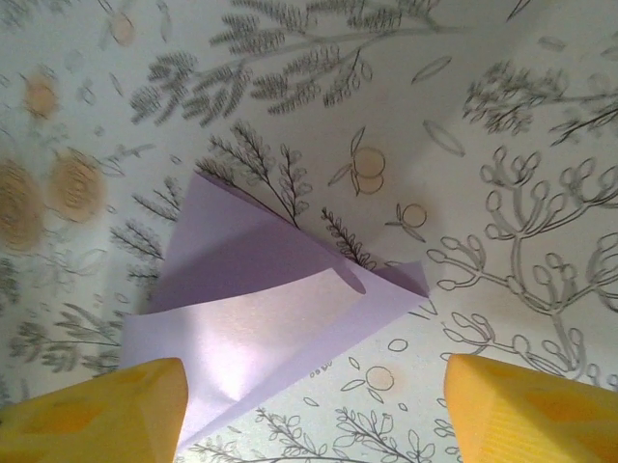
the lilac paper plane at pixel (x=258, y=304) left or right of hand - Left.
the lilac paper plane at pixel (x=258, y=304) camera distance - 11 cm.
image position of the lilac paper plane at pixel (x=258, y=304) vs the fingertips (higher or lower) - Higher.
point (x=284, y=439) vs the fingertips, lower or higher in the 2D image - Lower.
